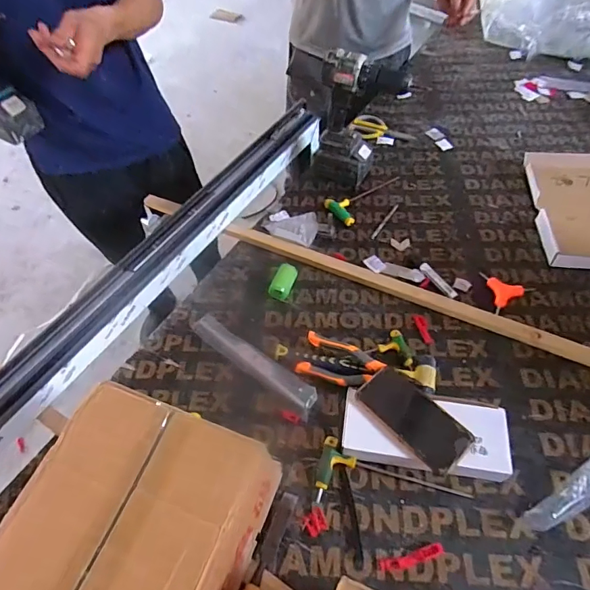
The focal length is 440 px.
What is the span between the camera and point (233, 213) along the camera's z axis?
916 mm

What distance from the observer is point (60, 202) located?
3.633ft

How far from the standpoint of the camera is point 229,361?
2.426 ft

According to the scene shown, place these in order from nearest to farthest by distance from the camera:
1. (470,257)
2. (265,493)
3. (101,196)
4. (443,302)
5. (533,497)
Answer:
(265,493) < (533,497) < (443,302) < (470,257) < (101,196)

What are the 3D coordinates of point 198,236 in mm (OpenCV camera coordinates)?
(-190, -114, 857)

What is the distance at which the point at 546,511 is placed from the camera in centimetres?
57.7

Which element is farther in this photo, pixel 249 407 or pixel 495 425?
pixel 249 407

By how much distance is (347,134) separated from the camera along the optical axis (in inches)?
38.07

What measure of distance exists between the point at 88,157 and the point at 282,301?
2.046ft

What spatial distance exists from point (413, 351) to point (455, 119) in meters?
0.749

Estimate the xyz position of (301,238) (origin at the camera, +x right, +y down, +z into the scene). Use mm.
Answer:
(14, -117, 902)

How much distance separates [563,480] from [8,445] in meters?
0.794

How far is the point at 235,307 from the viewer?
810 millimetres

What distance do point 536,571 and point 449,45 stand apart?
4.797 ft

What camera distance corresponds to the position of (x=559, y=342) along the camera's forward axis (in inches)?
28.57

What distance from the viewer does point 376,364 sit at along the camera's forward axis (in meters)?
0.686

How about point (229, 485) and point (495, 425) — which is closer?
point (229, 485)

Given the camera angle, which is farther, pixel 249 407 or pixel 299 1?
pixel 299 1

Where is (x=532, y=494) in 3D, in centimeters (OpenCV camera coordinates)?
(32.3, 27.1, 59.6)

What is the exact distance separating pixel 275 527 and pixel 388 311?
1.318 feet

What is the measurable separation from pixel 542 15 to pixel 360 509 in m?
1.574

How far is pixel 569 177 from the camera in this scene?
0.998 meters

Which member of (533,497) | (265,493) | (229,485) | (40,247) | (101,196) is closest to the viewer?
(229,485)
